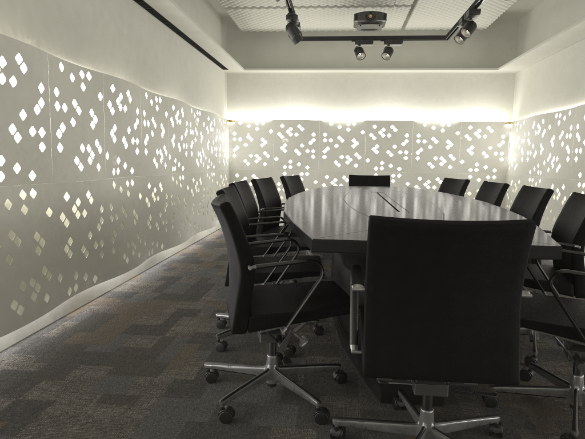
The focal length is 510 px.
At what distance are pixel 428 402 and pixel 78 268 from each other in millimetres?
2169

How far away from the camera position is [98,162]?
3.08 metres

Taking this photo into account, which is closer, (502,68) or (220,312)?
(220,312)

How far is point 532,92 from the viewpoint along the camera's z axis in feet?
19.1

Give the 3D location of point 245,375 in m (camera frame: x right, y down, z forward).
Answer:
(-0.19, 0.65, 2.11)

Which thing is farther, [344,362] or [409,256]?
[344,362]

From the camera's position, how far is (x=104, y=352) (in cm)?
234

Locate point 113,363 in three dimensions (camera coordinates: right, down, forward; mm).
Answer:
(-782, 630, 2211)

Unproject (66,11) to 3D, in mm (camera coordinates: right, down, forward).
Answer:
(-1253, -1154, 2809)

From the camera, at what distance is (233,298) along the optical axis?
1761mm

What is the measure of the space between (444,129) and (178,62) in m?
3.46

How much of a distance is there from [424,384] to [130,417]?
1.01 metres

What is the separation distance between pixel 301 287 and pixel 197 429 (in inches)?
25.7

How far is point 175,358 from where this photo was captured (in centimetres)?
229

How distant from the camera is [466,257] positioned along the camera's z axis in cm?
129

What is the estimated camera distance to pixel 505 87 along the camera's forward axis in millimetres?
6423

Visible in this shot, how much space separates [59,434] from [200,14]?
4779 millimetres

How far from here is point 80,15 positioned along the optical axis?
296 cm

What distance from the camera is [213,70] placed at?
237 inches

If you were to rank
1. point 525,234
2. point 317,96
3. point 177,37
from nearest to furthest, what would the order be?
1. point 525,234
2. point 177,37
3. point 317,96

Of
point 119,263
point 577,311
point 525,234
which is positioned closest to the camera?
point 525,234

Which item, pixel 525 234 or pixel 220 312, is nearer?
pixel 525 234

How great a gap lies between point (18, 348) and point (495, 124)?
19.0ft
